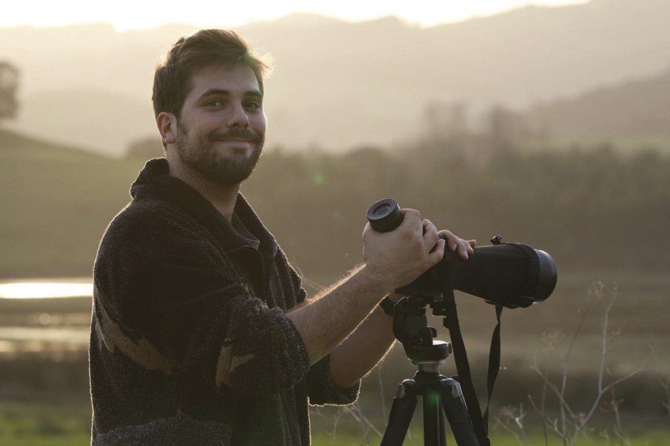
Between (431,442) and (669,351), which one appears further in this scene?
(669,351)

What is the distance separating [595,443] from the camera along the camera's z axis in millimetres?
3463

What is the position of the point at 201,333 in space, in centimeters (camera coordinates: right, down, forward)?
(-33, 27, 207)

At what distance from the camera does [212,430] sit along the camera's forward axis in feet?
7.26

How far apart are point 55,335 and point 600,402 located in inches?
1152

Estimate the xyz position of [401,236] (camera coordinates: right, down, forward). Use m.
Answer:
(0.17, 0.03, 2.12)

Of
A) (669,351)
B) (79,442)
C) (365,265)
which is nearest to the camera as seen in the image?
(365,265)

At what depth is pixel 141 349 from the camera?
7.11ft

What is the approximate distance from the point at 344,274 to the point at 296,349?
2.37 feet

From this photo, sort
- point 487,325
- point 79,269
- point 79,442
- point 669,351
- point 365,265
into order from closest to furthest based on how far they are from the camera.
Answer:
point 365,265 < point 79,442 < point 669,351 < point 487,325 < point 79,269

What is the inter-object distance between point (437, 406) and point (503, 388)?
64.6 feet

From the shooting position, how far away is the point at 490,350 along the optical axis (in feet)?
8.17

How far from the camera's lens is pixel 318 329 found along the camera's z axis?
83.6 inches

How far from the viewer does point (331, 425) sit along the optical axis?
55.3 feet

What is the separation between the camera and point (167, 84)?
8.27 feet

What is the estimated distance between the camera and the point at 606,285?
3414mm

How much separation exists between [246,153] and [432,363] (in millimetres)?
805

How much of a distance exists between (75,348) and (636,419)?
20.9m

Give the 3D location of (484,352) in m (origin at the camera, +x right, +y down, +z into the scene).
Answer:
(6.42, 5.55, 35.56)

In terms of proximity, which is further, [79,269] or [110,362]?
[79,269]

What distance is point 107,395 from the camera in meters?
2.27

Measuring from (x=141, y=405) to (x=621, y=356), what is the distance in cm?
3544
